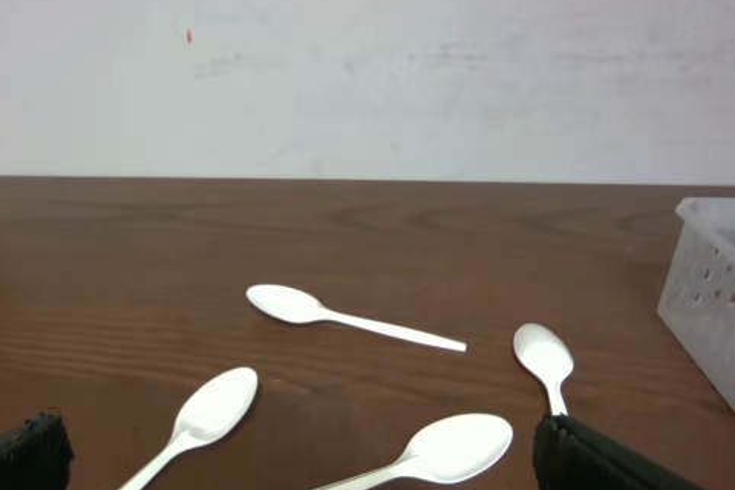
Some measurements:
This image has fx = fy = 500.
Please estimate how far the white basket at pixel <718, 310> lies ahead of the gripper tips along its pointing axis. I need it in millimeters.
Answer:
190mm forward.
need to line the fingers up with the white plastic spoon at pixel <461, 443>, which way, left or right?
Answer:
Going by the photo, right.
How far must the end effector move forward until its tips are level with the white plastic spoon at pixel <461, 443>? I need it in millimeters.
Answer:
133mm from the fingertips.
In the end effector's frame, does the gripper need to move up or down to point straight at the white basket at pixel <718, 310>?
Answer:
Move the gripper down.
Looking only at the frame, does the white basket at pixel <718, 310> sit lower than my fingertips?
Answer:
No.
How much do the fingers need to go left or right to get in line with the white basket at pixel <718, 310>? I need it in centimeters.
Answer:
26.1cm to the right, roughly.
